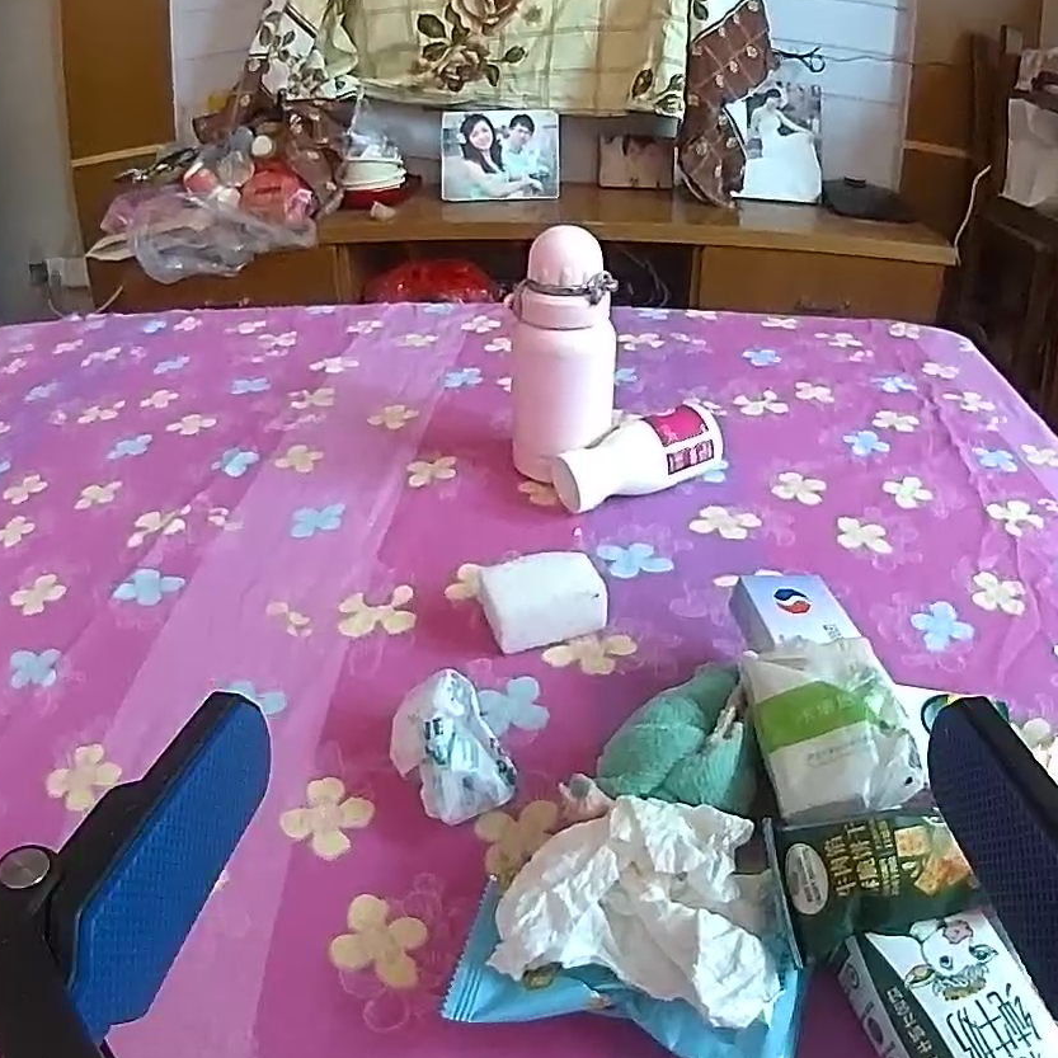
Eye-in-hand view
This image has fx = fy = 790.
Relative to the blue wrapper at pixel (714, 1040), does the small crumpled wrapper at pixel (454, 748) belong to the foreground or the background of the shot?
the background
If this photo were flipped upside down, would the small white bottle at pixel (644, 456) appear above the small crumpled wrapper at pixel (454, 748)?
no
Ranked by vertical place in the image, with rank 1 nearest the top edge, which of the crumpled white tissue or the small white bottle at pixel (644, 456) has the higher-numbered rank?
the crumpled white tissue
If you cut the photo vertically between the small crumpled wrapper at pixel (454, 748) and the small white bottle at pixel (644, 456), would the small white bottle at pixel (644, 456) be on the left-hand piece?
no
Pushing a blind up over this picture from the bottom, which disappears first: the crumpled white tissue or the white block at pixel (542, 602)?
the crumpled white tissue
